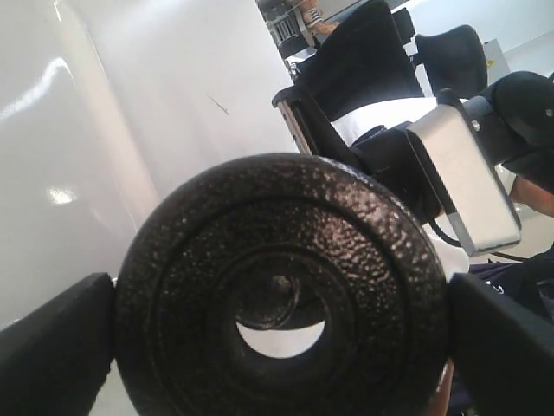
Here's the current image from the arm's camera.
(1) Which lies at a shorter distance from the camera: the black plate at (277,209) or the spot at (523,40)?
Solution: the black plate at (277,209)
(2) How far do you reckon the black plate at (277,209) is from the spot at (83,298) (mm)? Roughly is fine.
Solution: 51 millimeters
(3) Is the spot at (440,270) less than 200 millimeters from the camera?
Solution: yes
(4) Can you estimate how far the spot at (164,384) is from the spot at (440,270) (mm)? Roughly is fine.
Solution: 78 millimeters
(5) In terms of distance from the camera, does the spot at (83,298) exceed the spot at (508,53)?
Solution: no
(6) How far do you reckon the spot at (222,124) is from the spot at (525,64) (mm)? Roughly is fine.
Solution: 3917 millimeters
